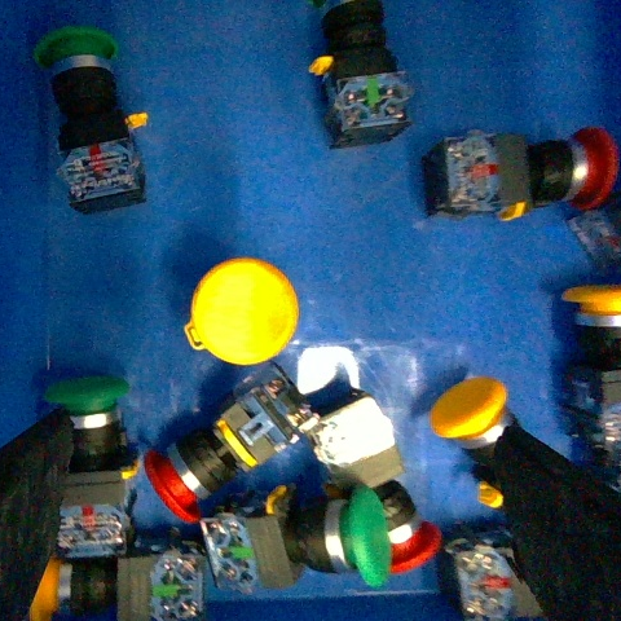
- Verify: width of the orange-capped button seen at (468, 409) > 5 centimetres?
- No.
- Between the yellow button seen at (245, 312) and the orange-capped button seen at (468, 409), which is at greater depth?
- The orange-capped button.
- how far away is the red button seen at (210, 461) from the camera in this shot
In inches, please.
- Around 8.7 inches.
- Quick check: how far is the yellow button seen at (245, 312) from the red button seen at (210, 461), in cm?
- Around 7.7 centimetres.
